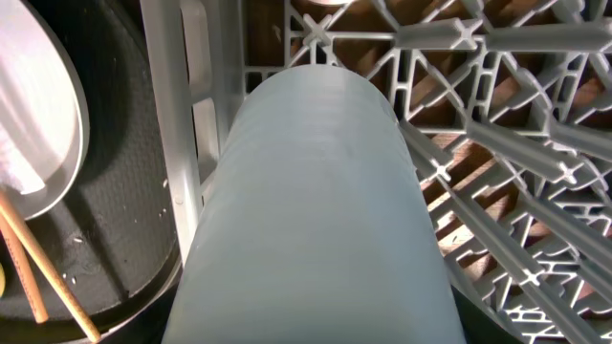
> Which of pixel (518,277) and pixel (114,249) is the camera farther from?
Pixel (114,249).
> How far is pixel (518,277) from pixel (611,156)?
87 millimetres.
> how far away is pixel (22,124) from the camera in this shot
219 millimetres.
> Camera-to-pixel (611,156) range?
166 millimetres.
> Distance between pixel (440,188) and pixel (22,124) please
303 millimetres.
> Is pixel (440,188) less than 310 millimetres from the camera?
Yes.
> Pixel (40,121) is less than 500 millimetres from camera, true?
Yes.
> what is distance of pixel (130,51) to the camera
199 millimetres.
